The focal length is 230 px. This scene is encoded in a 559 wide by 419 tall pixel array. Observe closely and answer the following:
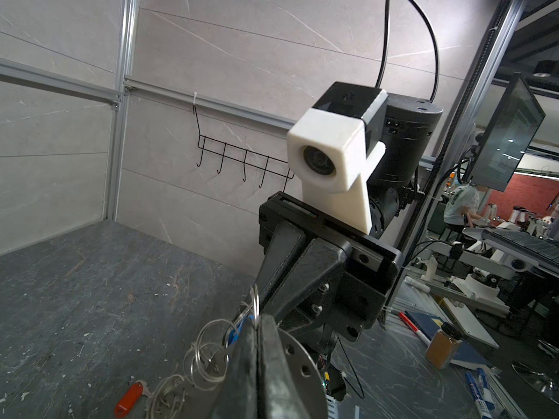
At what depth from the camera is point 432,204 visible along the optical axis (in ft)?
2.28

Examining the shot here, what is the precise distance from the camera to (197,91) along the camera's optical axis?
0.74 metres

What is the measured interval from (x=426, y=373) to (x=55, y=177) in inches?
44.41

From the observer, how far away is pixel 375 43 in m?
0.65

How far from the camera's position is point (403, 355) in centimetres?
67.4

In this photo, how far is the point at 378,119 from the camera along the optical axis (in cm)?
12.3

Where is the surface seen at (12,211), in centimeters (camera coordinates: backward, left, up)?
(-54.6, 69.3, -0.4)

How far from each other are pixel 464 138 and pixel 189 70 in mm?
819

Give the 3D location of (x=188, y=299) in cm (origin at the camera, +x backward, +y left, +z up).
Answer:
(-60.3, 24.0, -21.7)

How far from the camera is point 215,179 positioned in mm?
800

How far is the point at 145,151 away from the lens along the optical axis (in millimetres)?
808

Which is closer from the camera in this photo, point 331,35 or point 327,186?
point 327,186

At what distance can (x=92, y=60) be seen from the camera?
63.1cm

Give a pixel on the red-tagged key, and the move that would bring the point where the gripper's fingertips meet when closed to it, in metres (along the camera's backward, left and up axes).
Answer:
(128, 398), offset (-0.269, 0.232, -0.235)

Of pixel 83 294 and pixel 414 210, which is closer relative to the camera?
pixel 83 294

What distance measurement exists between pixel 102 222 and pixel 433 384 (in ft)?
3.54

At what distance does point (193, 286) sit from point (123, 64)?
718mm

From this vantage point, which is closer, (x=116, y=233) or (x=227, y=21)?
(x=227, y=21)
